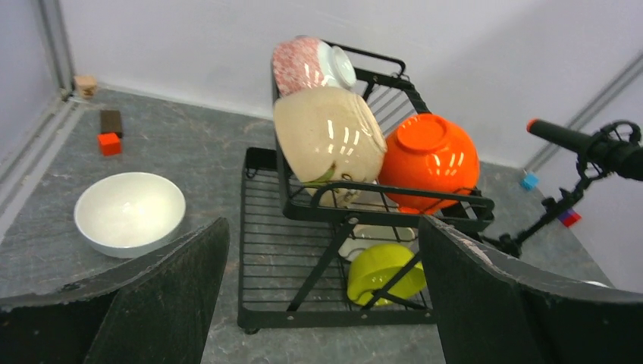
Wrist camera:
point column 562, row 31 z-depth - 70.1 cm
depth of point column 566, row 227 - 82.9 cm
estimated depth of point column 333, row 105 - 27.3 cm
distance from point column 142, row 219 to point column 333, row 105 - 31.9 cm
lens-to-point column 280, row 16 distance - 60.8 cm
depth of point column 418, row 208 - 33.9 cm
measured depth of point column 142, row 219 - 43.4 cm
